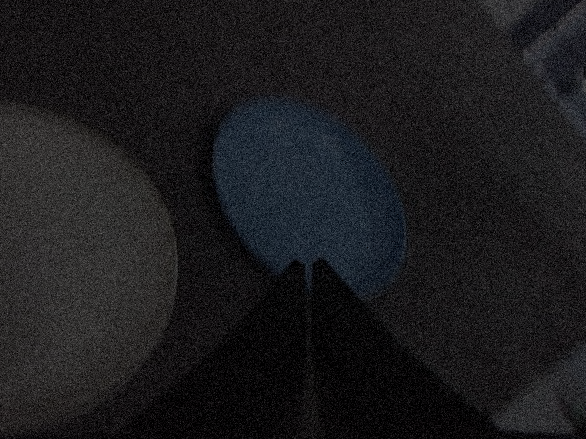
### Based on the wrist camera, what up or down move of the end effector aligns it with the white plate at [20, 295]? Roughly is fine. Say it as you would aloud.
down five inches

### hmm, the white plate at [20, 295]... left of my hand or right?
left

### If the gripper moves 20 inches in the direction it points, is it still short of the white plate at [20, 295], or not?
no

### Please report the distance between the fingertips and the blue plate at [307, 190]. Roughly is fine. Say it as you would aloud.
fifteen inches

